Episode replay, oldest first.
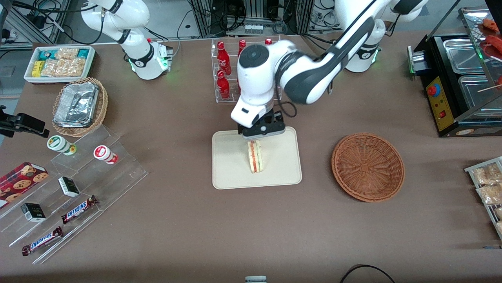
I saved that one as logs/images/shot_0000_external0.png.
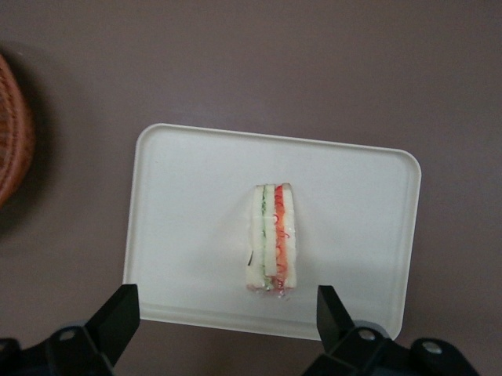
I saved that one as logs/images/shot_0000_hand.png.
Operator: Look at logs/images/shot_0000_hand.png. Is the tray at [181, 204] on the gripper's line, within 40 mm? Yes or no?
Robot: No
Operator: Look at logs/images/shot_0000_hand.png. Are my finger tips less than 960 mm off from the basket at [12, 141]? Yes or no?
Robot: Yes
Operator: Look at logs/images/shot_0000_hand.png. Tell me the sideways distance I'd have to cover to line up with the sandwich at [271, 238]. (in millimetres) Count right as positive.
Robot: 35
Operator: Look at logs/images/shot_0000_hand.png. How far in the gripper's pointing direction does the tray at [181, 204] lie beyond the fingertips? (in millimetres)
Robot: 252
